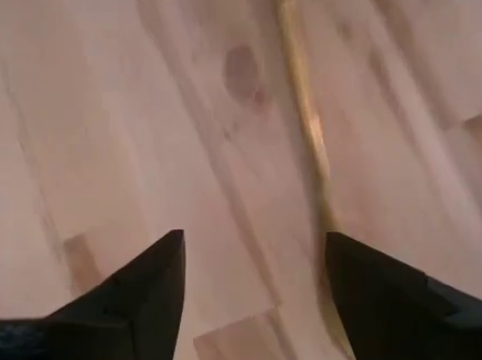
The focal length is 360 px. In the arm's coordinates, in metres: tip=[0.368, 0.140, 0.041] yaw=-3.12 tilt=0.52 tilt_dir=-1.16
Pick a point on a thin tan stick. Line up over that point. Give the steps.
Thin tan stick: pixel (288, 23)
Spot straight below the gripper: (279, 238)
Error right in the picture ≈ 0.006 m
Error up in the picture ≈ 0.098 m
Picture right, in the arm's axes = (cos(yaw), sin(yaw)) = (cos(-3.12), sin(-3.12)) = (-1.000, -0.022)
Picture up, in the arm's axes = (-sin(yaw), cos(yaw)) = (0.022, -1.000)
Move = error right × picture right + error up × picture up = 0.006 × (-1.000, -0.022) + 0.098 × (0.022, -1.000) = (-0.004, -0.098) m
Goal = tip + move = (0.368, 0.140) + (-0.004, -0.098) = (0.364, 0.042) m
Distance to move = √((-0.004)² + (-0.098)²) = 0.098 m
Lined up before moving (within 0.02 m)? 0.098 ≥ 0.02, so no
